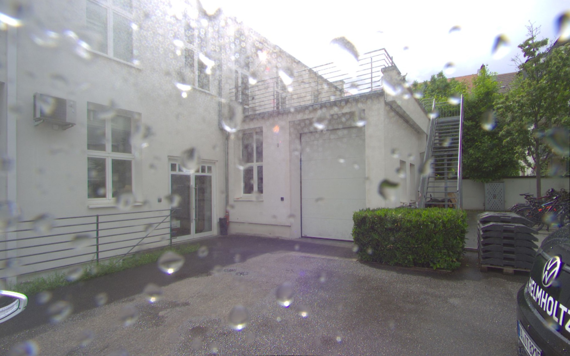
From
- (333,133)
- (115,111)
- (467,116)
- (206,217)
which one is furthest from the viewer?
(467,116)

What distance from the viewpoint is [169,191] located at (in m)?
8.79

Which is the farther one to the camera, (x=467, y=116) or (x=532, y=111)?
(x=467, y=116)

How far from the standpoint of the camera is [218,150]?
1053cm

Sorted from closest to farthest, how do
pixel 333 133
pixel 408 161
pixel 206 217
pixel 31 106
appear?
pixel 31 106 < pixel 333 133 < pixel 408 161 < pixel 206 217

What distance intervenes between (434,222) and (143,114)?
7689 millimetres

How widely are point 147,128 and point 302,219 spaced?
543 centimetres

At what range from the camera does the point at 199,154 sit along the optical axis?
9788mm

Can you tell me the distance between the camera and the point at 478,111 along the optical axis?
15943 mm

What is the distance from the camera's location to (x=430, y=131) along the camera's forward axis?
490 inches

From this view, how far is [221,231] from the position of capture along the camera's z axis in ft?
34.5

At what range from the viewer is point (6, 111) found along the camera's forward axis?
18.9ft

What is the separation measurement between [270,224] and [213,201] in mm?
2321

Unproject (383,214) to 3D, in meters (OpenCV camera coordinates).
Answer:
(1.93, 0.58, 5.75)

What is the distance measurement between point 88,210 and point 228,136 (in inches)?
198

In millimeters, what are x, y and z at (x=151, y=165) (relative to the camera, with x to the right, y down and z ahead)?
(-3808, -490, 8305)

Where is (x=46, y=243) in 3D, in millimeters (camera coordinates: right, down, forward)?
(-5111, 1231, 6237)

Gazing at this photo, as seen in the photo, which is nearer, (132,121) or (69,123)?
(69,123)

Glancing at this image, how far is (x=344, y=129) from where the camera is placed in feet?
29.5

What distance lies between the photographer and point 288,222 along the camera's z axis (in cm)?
926

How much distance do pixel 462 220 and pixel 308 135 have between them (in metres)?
5.48

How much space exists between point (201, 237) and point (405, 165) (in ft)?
24.2

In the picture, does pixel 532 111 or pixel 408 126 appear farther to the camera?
pixel 532 111
